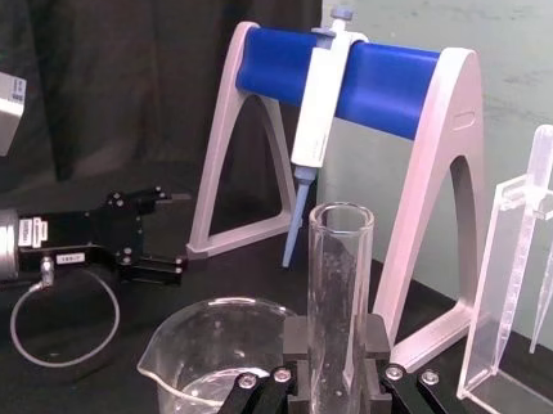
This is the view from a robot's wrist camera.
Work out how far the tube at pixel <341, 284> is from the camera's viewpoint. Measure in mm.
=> I'd estimate 131 mm.
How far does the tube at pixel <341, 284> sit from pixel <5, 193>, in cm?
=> The distance is about 79.3 cm.
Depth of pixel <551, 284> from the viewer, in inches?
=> That's 13.9 in.
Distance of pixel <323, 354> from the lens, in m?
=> Around 0.141 m.
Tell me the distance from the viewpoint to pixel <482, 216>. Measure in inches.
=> 17.3 in or so.
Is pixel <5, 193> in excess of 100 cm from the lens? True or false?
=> False
